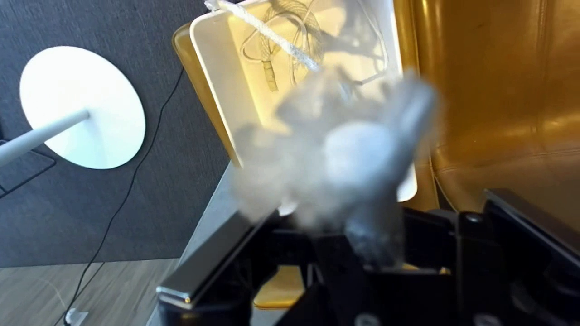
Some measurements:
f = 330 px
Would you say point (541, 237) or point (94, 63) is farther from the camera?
point (94, 63)
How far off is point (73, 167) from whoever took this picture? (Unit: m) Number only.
1.7
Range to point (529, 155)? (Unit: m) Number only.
0.7
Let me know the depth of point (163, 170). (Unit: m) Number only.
1.7
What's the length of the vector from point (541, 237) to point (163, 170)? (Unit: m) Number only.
1.7
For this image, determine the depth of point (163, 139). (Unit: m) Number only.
1.6
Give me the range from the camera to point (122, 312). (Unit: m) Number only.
1.7
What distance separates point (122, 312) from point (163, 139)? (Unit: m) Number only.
0.9
